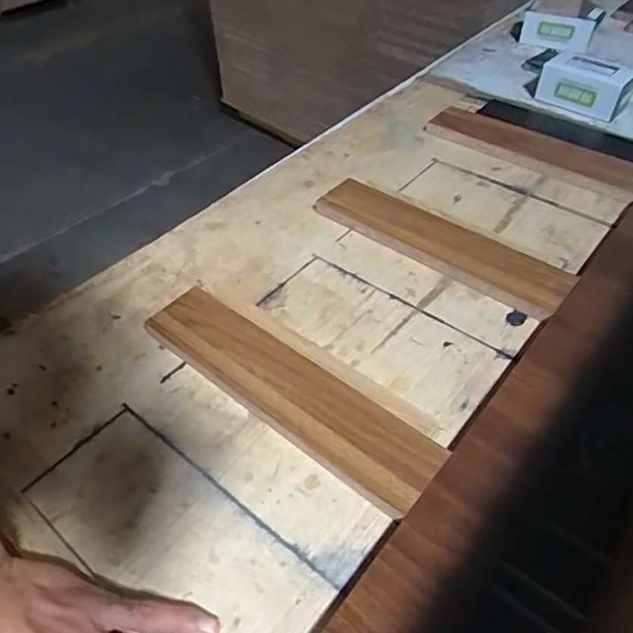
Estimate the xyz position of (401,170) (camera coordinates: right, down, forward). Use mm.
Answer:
(103, -178, 660)

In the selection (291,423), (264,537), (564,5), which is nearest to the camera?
(264,537)

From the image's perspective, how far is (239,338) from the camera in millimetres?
457

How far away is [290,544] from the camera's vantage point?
13.95 inches

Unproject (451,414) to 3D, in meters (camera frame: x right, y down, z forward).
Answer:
(0.105, 0.077, 0.423)

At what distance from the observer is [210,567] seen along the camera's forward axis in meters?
0.346

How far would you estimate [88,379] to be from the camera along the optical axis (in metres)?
0.449

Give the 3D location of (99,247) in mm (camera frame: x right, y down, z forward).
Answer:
(-794, -254, 1978)

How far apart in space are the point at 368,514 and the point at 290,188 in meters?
0.403

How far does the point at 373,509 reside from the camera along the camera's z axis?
370 millimetres

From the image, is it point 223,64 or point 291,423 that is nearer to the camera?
point 291,423

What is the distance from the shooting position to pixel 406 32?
5.304ft

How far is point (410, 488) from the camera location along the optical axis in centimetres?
36.5

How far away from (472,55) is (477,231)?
499 millimetres

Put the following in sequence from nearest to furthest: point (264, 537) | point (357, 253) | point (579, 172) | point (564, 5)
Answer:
1. point (264, 537)
2. point (357, 253)
3. point (579, 172)
4. point (564, 5)

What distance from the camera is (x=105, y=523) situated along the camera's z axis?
1.199 ft

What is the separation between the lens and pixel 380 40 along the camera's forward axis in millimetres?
1693

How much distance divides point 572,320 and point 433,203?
0.204 m

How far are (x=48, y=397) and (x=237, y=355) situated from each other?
0.513ft

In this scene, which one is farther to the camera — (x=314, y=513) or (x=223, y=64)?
(x=223, y=64)

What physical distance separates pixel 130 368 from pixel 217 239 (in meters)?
0.180

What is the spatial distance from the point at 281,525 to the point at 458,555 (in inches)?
4.53

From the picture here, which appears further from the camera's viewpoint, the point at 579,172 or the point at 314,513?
the point at 579,172
